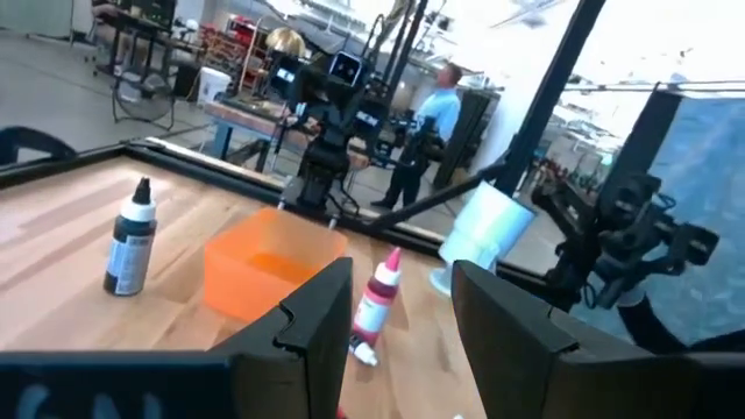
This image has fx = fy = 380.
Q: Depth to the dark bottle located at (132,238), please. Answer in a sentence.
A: Relative to the camera, the dark bottle located at (132,238) sits at a depth of 352 millimetres.
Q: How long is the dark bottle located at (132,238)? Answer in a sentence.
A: Based on the photo, the length of the dark bottle located at (132,238) is estimated at 121 millimetres.
